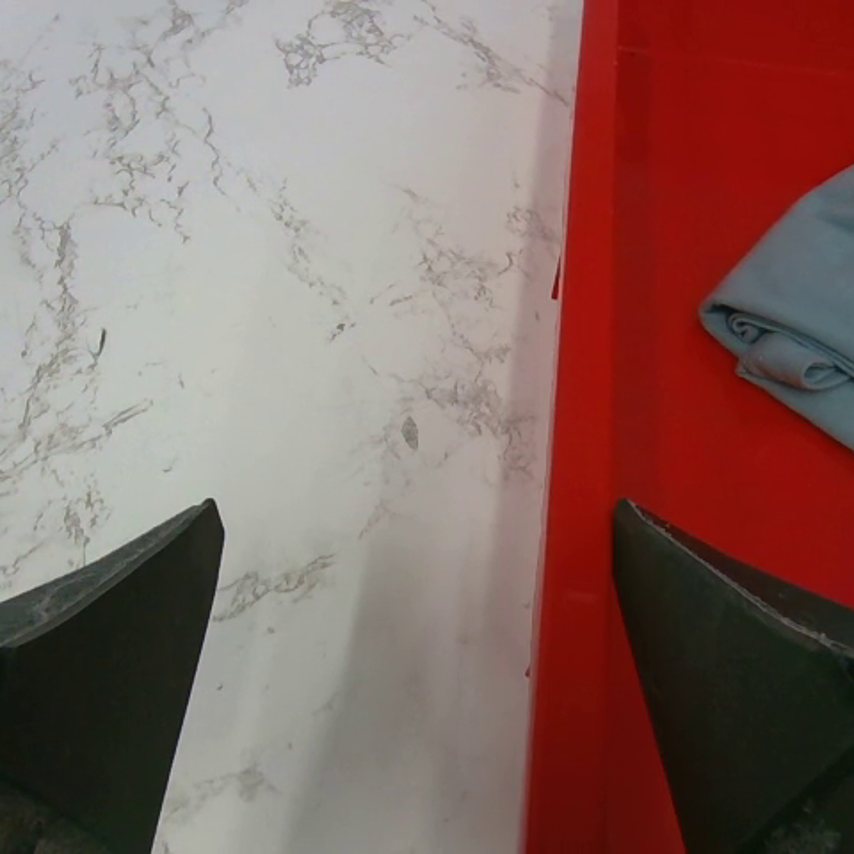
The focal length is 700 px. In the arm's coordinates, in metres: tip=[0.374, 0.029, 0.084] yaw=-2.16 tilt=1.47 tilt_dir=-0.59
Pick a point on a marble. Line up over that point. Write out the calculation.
Marble: pixel (189, 249)
Where the gripper would land: (407, 639)
Offset right in the picture ≈ -0.093 m
Offset up in the picture ≈ 0.165 m
Picture right, in the arm's axes = (cos(yaw), sin(yaw)) = (cos(-2.16), sin(-2.16)) = (-0.556, -0.831)
Picture up, in the arm's axes = (-sin(yaw), cos(yaw)) = (0.831, -0.556)
Move = offset right × picture right + offset up × picture up = -0.093 × (-0.556, -0.831) + 0.165 × (0.831, -0.556) = (0.189, -0.014) m
Target = tip + move = (0.374, 0.029) + (0.189, -0.014) = (0.563, 0.015) m
Length of the move = √(0.189² + (-0.014)²) = 0.190 m
Lined up before the move (within 0.02 m)? 0.190 ≥ 0.02, so no
